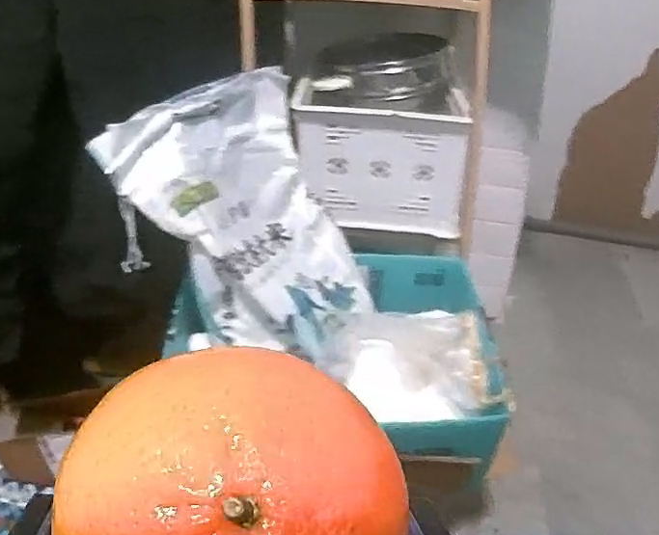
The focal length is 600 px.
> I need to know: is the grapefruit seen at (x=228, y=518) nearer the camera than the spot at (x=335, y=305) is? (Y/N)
Y
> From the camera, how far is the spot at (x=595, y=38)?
about 135.1 centimeters
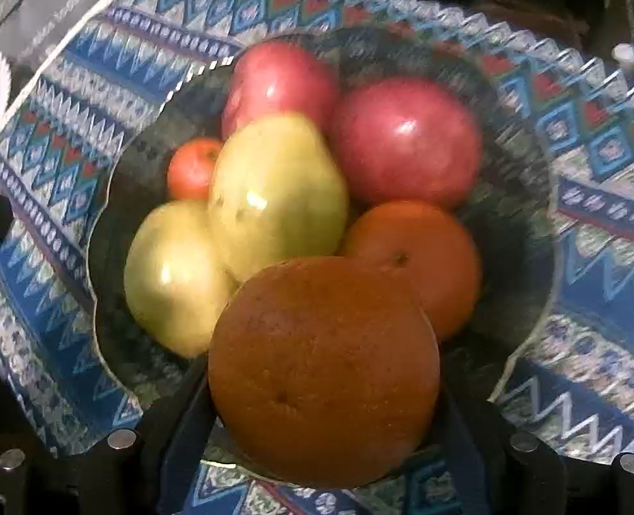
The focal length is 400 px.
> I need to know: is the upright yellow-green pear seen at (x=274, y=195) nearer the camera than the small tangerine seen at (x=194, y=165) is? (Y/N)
Y
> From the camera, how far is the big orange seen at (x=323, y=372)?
about 8.3 centimeters
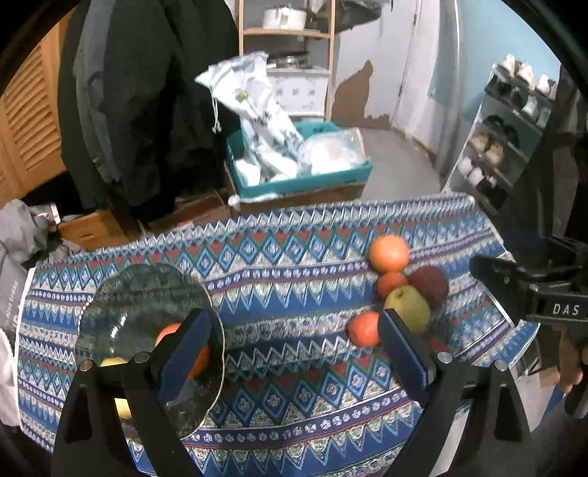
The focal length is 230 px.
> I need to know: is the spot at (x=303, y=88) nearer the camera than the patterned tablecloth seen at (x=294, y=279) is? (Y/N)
N
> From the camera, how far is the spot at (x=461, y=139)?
about 102.4 centimeters
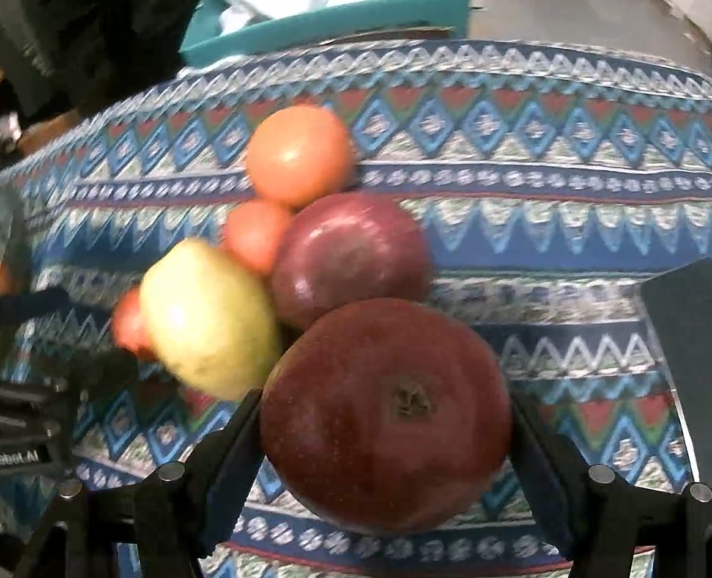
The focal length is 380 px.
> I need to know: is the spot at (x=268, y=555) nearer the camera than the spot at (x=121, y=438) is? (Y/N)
Y
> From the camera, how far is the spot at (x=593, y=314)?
about 17.4 centimeters
